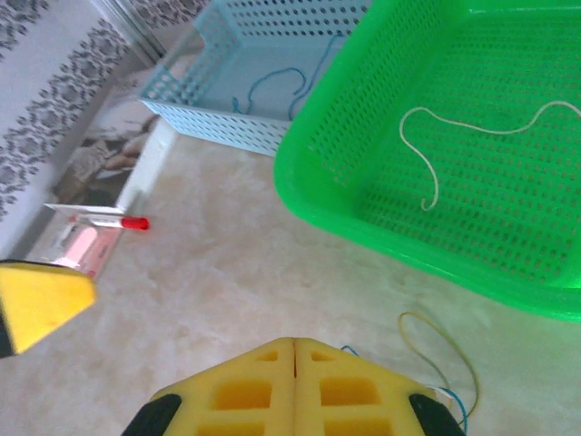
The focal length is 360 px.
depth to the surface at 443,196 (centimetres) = 32.1
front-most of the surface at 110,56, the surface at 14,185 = surface at 14,185
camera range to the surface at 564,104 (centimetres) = 31.3
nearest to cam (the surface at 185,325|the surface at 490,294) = surface at 490,294
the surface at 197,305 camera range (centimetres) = 38.2
